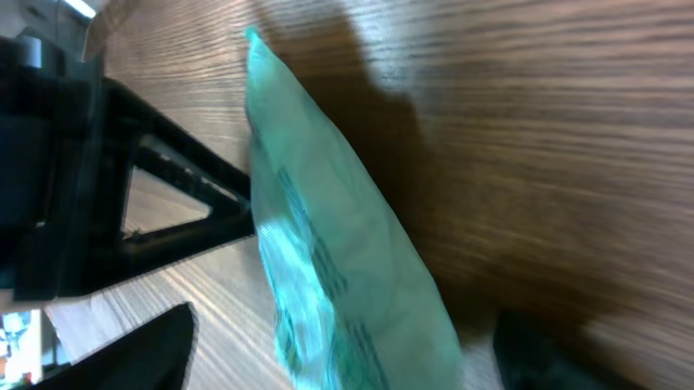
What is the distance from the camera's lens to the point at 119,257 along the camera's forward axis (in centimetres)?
10.5

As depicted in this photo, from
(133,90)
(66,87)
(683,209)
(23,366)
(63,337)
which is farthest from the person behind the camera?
(23,366)

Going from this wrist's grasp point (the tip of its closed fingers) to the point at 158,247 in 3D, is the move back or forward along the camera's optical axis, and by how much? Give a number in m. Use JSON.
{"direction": "forward", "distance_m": 0.021}

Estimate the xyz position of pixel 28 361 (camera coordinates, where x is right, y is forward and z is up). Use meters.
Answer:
(-1.464, 1.624, -0.780)

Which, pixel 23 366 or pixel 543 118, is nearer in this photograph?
pixel 543 118

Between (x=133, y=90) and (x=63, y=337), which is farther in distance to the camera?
(x=63, y=337)

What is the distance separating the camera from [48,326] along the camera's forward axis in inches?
64.41

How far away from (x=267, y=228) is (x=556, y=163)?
0.088m

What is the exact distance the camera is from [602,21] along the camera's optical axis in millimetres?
84

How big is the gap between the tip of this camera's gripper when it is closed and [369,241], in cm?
2.3

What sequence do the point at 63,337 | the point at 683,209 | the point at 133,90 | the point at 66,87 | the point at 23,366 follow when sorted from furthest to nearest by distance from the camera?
the point at 23,366 → the point at 63,337 → the point at 133,90 → the point at 66,87 → the point at 683,209

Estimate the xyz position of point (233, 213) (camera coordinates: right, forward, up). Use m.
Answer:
(-0.046, 0.146, -0.008)

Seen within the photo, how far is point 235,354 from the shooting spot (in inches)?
7.98

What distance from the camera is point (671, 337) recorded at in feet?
0.255

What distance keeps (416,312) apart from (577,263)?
0.141 feet

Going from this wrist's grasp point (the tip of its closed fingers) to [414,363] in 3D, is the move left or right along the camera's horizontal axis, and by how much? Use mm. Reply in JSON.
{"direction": "right", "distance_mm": 19}

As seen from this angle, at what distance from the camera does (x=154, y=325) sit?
78mm

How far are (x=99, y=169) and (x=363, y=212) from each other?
0.078m

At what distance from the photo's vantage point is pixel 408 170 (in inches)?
4.75

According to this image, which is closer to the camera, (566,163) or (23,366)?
(566,163)

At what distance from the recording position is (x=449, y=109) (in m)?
0.110

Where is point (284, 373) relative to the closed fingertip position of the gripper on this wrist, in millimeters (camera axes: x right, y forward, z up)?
(-29, 77, -53)

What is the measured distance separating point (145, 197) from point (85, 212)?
210mm

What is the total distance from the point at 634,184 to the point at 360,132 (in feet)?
0.275

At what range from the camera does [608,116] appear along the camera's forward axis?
0.083m

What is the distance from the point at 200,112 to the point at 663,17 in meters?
0.213

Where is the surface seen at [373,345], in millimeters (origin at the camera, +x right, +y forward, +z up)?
(8, 93, -40)
